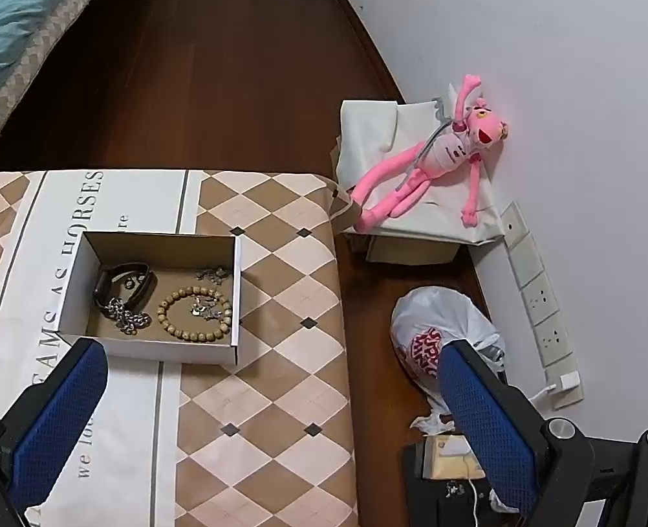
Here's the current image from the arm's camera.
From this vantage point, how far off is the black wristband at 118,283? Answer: 16.8 inches
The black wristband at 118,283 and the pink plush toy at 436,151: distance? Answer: 29.1 inches
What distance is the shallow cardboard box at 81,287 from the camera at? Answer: 14.8 inches
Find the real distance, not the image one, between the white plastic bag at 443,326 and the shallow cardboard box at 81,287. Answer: 27.3 inches
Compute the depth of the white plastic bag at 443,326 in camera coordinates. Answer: 32.4 inches
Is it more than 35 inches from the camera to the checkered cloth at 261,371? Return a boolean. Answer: false
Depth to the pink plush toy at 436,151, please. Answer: 34.8 inches
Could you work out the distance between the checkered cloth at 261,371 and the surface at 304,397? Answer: 2.1 inches
